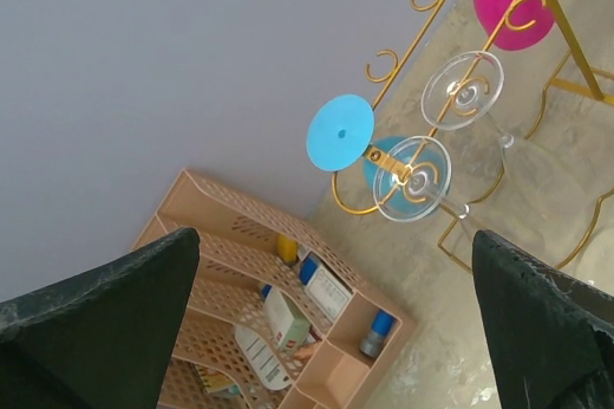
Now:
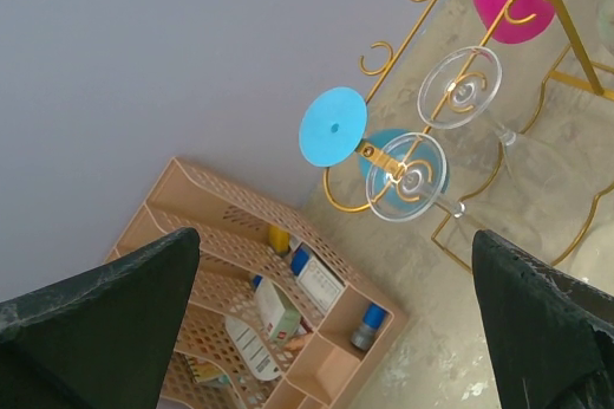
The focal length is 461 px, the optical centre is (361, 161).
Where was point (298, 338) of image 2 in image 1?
[307, 347]
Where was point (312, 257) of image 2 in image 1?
[320, 265]
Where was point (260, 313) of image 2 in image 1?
[269, 323]
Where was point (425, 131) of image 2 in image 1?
[431, 134]
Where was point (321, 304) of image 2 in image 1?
[330, 312]
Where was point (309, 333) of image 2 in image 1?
[318, 342]
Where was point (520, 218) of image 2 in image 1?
[523, 220]
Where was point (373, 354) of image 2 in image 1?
[382, 360]
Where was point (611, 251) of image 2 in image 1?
out of view
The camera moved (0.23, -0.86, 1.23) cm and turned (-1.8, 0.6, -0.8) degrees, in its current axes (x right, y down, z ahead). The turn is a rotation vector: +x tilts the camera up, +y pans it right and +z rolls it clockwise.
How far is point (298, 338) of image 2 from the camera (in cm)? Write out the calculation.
Same point in image 1: (307, 347)
Lens distortion: small
With the camera's turn undone = (307, 347) rotated by (1.8, -0.6, 0.8) degrees = (300, 330)
Shift in y = 330 − 338 = -8 px, too small to triangulate
Depth by eye ≈ 72.0 cm
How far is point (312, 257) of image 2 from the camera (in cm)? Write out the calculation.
Same point in image 1: (320, 265)
Lens distortion: small
With the camera's turn undone = (320, 265) rotated by (1.8, -0.6, 0.8) degrees = (314, 249)
Shift in y = 249 − 257 = -8 px, too small to triangulate
Depth by eye ≈ 76.3 cm
